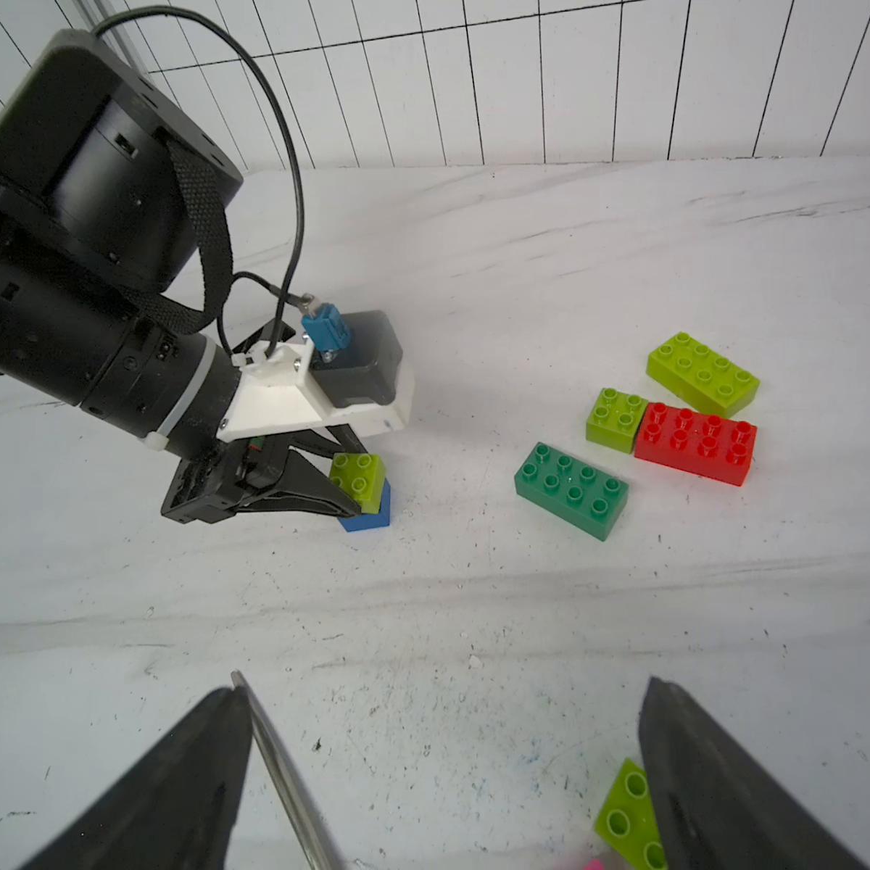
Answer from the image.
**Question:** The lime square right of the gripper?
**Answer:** Yes

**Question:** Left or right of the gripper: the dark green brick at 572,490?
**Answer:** Right

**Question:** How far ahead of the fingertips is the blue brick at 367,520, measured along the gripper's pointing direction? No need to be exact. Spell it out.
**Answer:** Twenty-one centimetres

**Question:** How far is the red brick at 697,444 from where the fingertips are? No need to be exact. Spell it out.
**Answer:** Twenty-seven centimetres

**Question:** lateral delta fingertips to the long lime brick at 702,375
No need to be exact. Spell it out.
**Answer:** Right: seventeen centimetres

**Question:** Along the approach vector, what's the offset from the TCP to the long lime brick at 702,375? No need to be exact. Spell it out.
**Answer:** Twenty-five centimetres

